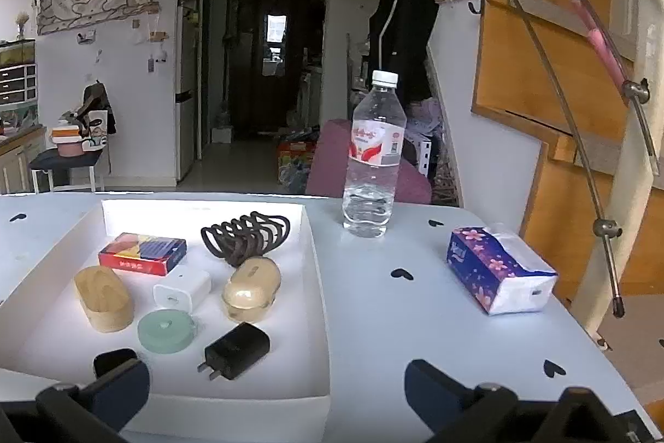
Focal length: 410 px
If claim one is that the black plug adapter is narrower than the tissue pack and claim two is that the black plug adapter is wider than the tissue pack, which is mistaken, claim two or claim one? claim two
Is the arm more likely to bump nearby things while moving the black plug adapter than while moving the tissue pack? no
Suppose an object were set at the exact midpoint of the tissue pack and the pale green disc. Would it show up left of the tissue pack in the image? yes
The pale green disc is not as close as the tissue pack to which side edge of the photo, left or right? right
